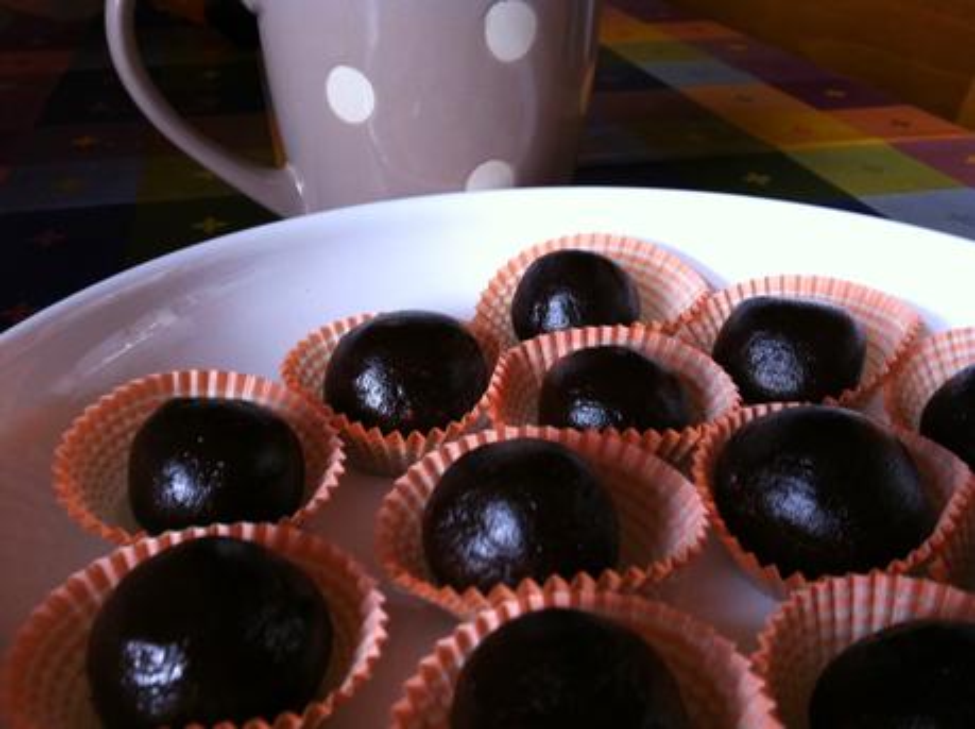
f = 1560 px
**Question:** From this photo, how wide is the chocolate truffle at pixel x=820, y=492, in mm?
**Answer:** 30 mm, roughly.

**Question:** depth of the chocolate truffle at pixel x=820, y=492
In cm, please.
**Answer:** 20.4 cm, roughly.

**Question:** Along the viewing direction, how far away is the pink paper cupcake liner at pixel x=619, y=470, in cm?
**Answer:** Roughly 21.7 cm from the viewpoint.

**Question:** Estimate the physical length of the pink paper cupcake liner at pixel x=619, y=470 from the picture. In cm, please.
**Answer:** Around 4.4 cm long.

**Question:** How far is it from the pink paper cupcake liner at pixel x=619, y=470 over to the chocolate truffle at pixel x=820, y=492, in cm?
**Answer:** Looks like 2.9 cm.

